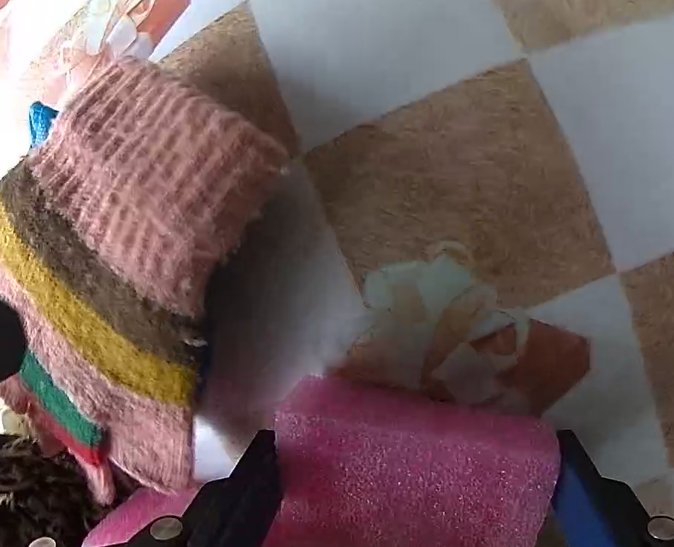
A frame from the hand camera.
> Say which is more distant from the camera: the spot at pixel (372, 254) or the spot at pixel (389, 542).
The spot at pixel (372, 254) is deeper.
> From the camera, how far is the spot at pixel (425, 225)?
Depth: 11.8 centimetres.
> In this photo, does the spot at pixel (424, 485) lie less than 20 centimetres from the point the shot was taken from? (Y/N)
Y.
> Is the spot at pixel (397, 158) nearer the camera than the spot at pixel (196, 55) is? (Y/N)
Y.
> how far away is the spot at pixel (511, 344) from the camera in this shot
11.3 centimetres or so.
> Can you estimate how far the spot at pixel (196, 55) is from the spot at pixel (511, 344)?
I get 13.6 centimetres.
